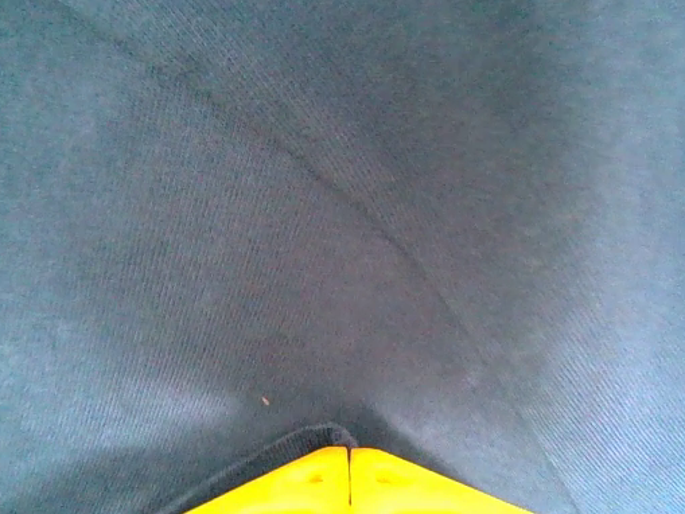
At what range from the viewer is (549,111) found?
0.091 m

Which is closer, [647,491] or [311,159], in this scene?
[311,159]

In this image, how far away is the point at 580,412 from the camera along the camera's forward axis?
4.55 inches

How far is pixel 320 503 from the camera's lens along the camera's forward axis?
0.070 metres

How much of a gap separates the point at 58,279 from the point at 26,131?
0.080ft

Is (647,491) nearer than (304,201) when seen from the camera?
No

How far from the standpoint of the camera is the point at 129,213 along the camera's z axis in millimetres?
87

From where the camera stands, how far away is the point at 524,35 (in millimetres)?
86

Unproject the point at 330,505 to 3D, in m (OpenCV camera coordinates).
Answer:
(-0.002, 0.033, 0.069)

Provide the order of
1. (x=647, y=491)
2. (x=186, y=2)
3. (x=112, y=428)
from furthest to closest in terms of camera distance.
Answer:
(x=647, y=491) > (x=112, y=428) > (x=186, y=2)

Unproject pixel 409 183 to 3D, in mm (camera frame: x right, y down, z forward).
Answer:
(12, -13, 92)

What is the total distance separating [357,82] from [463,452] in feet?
0.267

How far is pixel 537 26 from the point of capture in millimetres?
86

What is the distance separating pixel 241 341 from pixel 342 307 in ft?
0.065

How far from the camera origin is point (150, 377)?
0.322ft

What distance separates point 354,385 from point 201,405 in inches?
1.20

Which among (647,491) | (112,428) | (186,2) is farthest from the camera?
(647,491)

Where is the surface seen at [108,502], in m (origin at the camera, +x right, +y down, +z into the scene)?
(-0.047, 0.049, 0.104)

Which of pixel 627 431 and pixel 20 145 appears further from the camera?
pixel 627 431

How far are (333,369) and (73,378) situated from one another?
0.158 feet

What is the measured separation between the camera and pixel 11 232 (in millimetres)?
85

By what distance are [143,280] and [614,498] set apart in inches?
4.71

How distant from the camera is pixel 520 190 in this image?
9.6 cm
